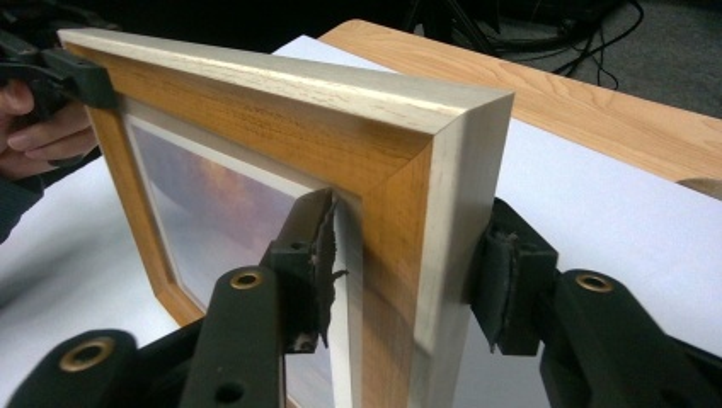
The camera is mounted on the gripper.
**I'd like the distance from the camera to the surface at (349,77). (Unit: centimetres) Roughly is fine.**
Its depth is about 9 centimetres.

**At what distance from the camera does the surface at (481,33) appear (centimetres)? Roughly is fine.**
That's 134 centimetres.

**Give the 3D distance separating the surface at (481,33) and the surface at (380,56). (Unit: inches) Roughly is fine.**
~40 inches

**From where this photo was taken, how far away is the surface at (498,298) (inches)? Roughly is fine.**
Roughly 3 inches from the viewpoint.

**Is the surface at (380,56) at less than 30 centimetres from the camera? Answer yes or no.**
No.

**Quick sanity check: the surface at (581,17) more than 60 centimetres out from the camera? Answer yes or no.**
Yes.

